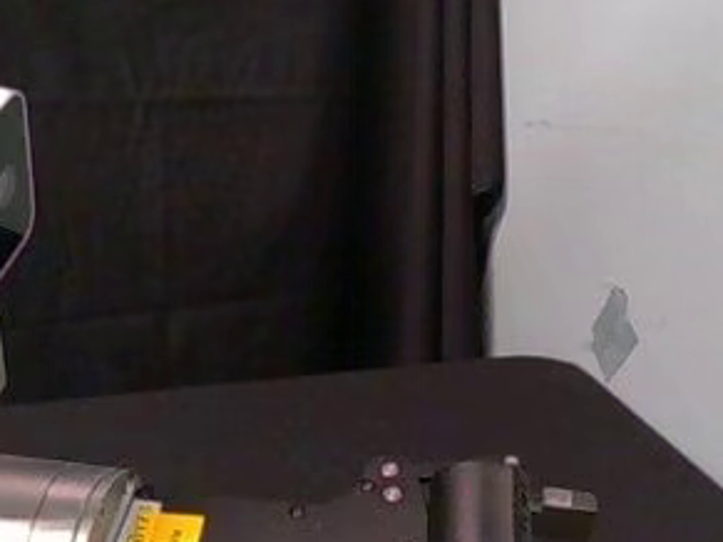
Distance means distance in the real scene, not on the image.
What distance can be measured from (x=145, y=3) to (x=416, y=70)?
24.6cm

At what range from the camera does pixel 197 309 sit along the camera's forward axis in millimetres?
966

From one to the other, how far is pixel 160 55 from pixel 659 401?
0.53 metres

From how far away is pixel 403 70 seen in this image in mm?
932

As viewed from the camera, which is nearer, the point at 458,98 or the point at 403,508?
the point at 403,508

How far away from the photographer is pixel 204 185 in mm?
940

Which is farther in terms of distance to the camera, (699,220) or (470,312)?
(470,312)

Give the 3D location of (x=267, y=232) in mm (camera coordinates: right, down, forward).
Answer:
(-91, -37, 974)

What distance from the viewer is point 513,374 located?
77.8 centimetres

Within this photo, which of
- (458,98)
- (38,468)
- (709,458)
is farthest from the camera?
(458,98)

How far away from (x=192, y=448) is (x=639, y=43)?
1.383ft

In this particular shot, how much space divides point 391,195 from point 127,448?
0.40 metres

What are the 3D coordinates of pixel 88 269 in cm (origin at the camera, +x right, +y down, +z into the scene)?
(-24.9, 0.0, 91.7)

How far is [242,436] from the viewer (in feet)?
2.26

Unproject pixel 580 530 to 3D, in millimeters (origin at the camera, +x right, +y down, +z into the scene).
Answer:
(74, 88, 321)

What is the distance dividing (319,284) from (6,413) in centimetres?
36.6

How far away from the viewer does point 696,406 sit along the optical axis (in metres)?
0.64

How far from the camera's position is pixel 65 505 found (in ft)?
0.96

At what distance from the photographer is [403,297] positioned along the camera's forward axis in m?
0.98

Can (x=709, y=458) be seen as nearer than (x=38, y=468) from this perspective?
No

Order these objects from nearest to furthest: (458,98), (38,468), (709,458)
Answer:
(38,468), (709,458), (458,98)

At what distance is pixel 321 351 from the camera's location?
1027 millimetres

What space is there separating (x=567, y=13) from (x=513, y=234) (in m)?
0.23
